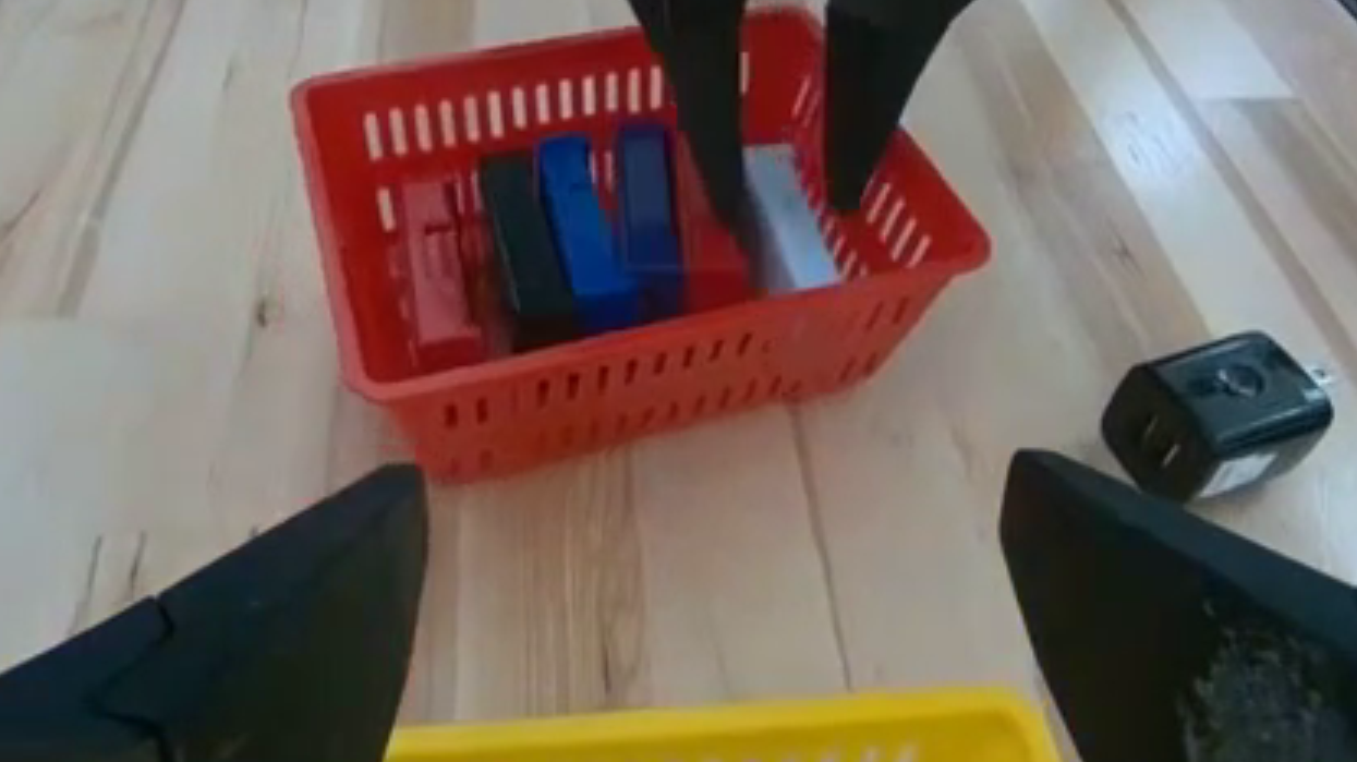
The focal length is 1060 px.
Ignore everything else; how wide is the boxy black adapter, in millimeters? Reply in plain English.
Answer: I'd say 35 millimetres.
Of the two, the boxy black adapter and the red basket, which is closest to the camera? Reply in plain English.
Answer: The boxy black adapter, it seems.
